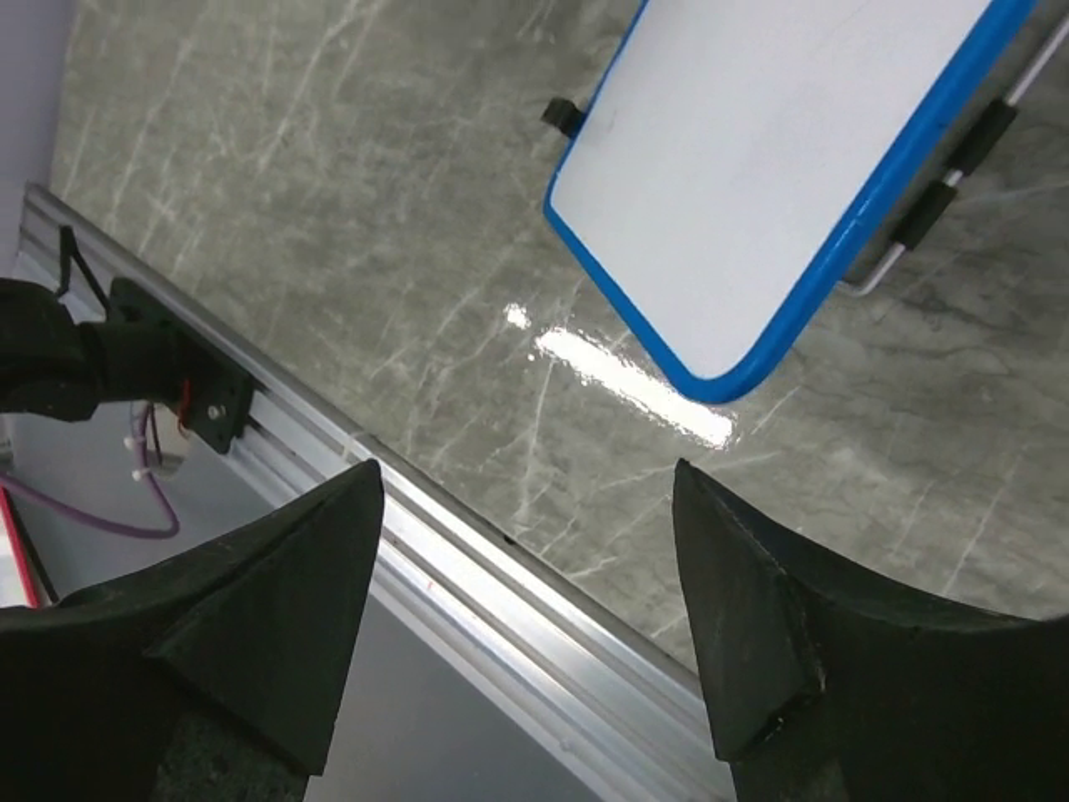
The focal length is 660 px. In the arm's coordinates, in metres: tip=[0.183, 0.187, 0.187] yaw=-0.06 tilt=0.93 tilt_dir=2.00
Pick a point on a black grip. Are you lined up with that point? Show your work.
Black grip: at (999, 116)
Going straight down, the gripper lands at: (753, 408)
Gap right in the picture ≈ 0.088 m
Gap up in the picture ≈ 0.115 m
Picture right, in the arm's axes = (cos(yaw), sin(yaw)) = (cos(-0.06), sin(-0.06)) = (0.998, -0.060)
Picture up, in the arm's axes = (-sin(yaw), cos(yaw)) = (0.060, 0.998)
Move = gap right * picture right + gap up * picture up = 0.088 * (0.998, -0.060) + 0.115 * (0.060, 0.998) = (0.095, 0.109) m
New position = tip + move = (0.183, 0.187) + (0.095, 0.109) = (0.278, 0.296) m
Distance to move = sqrt(0.095^2 + 0.109^2) = 0.145 m
Lined up (within 0.02 m)? 0.145 >= 0.02, so no
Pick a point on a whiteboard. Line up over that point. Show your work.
Whiteboard: at (755, 134)
Going straight down, the gripper lands at: (753, 408)
Gap right in the picture ≈ 0.034 m
Gap up in the picture ≈ 0.085 m
Picture right, in the arm's axes = (cos(yaw), sin(yaw)) = (cos(-0.06), sin(-0.06)) = (0.998, -0.060)
Picture up, in the arm's axes = (-sin(yaw), cos(yaw)) = (0.060, 0.998)
Move = gap right * picture right + gap up * picture up = 0.034 * (0.998, -0.060) + 0.085 * (0.060, 0.998) = (0.039, 0.083) m
New position = tip + move = (0.183, 0.187) + (0.039, 0.083) = (0.222, 0.270) m
Distance to move = sqrt(0.039^2 + 0.083^2) = 0.092 m
Lined up before the move (within 0.02 m)? 0.092 >= 0.02, so no
